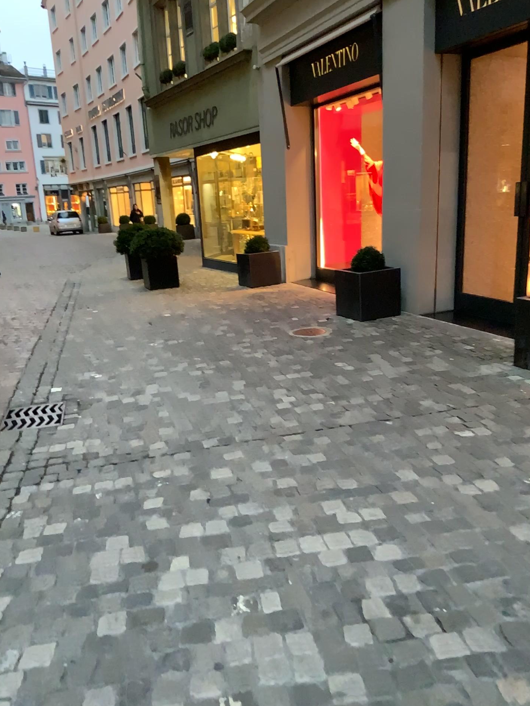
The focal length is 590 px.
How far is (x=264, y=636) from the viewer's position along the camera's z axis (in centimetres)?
179

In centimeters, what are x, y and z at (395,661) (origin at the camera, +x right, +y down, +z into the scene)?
(37, 87, 167)

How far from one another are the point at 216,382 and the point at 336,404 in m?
1.00

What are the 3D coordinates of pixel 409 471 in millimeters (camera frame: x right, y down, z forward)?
(683, 560, 2808)

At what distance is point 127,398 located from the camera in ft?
13.5

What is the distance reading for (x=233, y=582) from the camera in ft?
6.74

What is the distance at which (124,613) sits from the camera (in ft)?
6.34

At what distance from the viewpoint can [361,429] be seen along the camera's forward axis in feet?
11.0

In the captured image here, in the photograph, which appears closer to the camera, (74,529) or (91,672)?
(91,672)

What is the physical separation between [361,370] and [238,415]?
1.18 meters

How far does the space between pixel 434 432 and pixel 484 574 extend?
1284 millimetres

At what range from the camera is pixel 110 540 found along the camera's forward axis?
2.37 meters

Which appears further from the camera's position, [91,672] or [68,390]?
[68,390]

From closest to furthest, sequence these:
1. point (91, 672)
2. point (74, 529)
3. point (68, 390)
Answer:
1. point (91, 672)
2. point (74, 529)
3. point (68, 390)

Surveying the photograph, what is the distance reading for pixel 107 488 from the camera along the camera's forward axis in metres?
2.84

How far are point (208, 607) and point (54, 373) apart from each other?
3392 millimetres

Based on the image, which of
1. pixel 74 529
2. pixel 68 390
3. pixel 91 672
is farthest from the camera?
pixel 68 390

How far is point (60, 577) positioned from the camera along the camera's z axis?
215cm

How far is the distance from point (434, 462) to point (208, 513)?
1.12m

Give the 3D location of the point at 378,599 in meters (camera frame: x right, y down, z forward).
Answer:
(0.37, 0.80, 1.93)

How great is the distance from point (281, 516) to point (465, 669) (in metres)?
1.00

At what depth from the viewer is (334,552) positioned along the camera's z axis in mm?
2204
